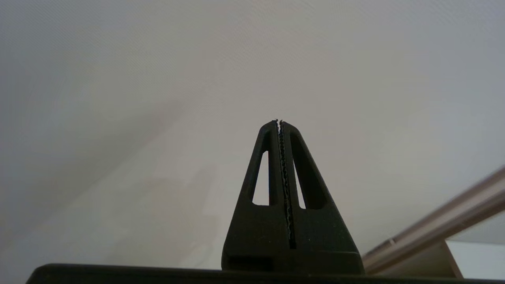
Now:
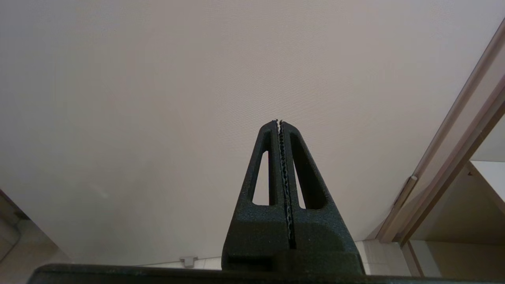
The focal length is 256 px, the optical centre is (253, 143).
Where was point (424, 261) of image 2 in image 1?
out of view
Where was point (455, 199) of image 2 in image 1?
[419, 255]
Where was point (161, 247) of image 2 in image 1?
out of view
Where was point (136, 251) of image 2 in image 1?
out of view
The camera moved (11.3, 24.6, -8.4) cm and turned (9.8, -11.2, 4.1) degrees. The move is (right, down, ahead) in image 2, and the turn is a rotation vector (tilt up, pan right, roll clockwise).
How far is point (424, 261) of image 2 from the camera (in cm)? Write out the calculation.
Same point in image 1: out of view, so can't triangulate
Depth: about 72.3 cm
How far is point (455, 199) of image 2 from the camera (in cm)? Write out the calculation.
Same point in image 1: (419, 255)
Lens distortion: small
Corrected for the turn = (419, 255) rotated by (-9.8, 11.2, -4.1) degrees = (539, 321)
Shift in y = 321 - 199 = 122 px
Pixels from centre = 321 - 143 = 178 px
Depth = (focal length * move down - pixels from centre * move ahead) / shift = (256 * 24.6 - 178 * (-8.4)) / 122 = (6297.6 - (-1495.2)) / 122 = 7792.8 / 122 = 63.9 cm
